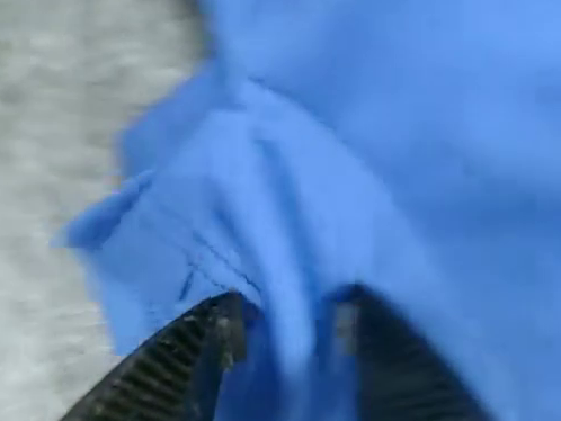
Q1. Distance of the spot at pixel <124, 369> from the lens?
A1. I'd say 3.8 inches.

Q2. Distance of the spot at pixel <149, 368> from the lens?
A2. I'd say 3.8 inches.

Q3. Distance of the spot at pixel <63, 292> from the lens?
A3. I'd say 4.8 inches.

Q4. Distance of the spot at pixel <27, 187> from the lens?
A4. I'd say 4.3 inches.

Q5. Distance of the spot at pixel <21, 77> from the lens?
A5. I'd say 3.9 inches.

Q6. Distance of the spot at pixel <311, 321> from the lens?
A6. I'd say 4.8 inches.

